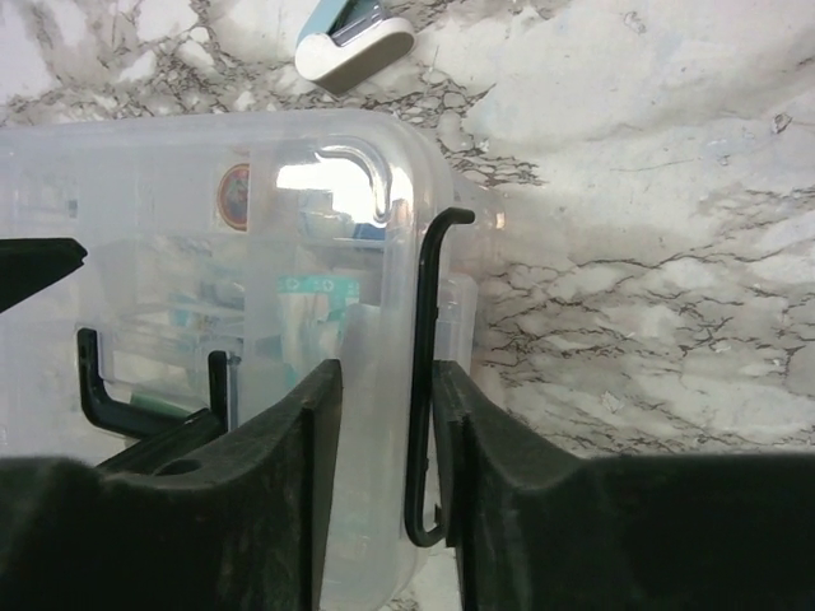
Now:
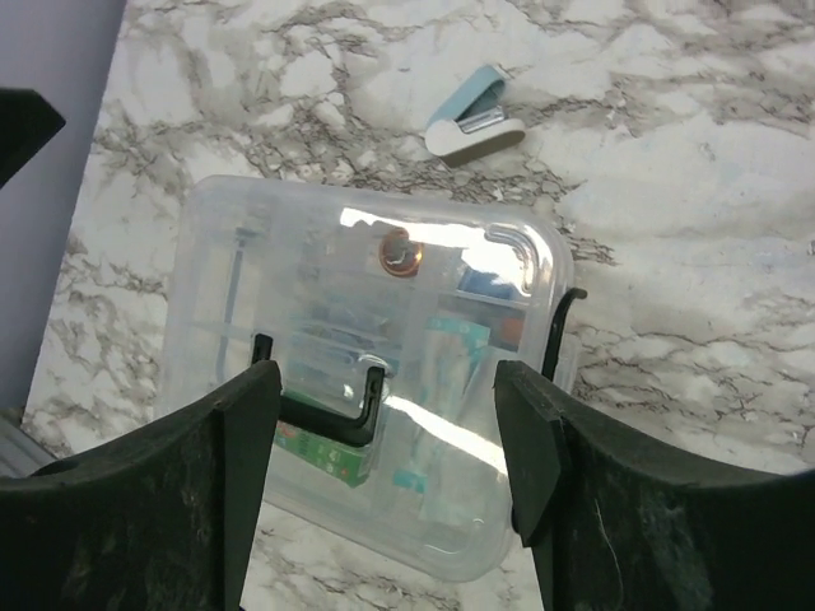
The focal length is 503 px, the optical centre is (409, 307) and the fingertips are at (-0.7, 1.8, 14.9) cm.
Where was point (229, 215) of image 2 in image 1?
[46, 185]
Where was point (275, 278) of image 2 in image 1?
[100, 253]
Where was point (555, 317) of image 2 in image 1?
[423, 251]
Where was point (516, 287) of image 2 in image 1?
[369, 217]
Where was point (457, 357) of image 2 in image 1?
[319, 324]
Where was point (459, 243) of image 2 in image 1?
[293, 170]
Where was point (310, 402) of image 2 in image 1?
[158, 408]
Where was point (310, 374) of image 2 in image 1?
[152, 371]
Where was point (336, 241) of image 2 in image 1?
[160, 193]
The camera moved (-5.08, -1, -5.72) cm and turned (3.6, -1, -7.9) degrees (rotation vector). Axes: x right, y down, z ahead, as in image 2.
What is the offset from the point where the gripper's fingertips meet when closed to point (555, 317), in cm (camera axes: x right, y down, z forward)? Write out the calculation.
In image 1: (423, 251)
Lens distortion: small
With the camera's turn undone = (423, 251) rotated by (-3.6, 1, 7.9) degrees = (437, 286)
Parallax in x = 437 - 555 = -118 px
Pixels from centre = 437 - 409 = 28 px
Depth = (focal length · move right - pixels from centre · move ahead) / parallax = (503 · (-5.08) - 28 · (-5.72)) / (-118) = (-2555.24 - (-160.16)) / (-118) = -2395.08 / (-118) = 20.3 cm
Right of the camera = (x - centre x) · depth / focal length = (555 - 409) · 20.3 / 503 = 5.9 cm
Down from the camera = (y - centre y) · depth / focal length = (317 - 307) · 20.3 / 503 = 0.4 cm
From the fingertips = (right, down, depth) - fingertips = (5.9, 0.4, 20.3) - (-0.7, 1.8, 14.9) = (6.6, -1.4, 5.4) cm
Between the fingers? no
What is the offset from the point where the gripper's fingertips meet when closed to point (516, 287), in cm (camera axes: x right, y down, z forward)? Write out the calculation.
In image 1: (369, 217)
Lens distortion: small
With the camera's turn undone = (369, 217) rotated by (-3.6, 1, 7.9) degrees = (389, 245)
Parallax in x = 389 - 516 = -127 px
Pixels from centre = 389 - 409 = -20 px
Depth = (focal length · move right - pixels from centre · move ahead) / parallax = (503 · (-5.08) - (-20) · (-5.72)) / (-127) = (-2555.24 - 114.4) / (-127) = -2669.64 / (-127) = 21.0 cm
Right of the camera = (x - centre x) · depth / focal length = (516 - 409) · 21.0 / 503 = 4.5 cm
Down from the camera = (y - centre y) · depth / focal length = (287 - 307) · 21.0 / 503 = -0.8 cm
From the fingertips = (right, down, depth) - fingertips = (4.5, -0.8, 21.0) - (-0.7, 1.8, 14.9) = (5.2, -2.6, 6.1) cm
Between the fingers? no
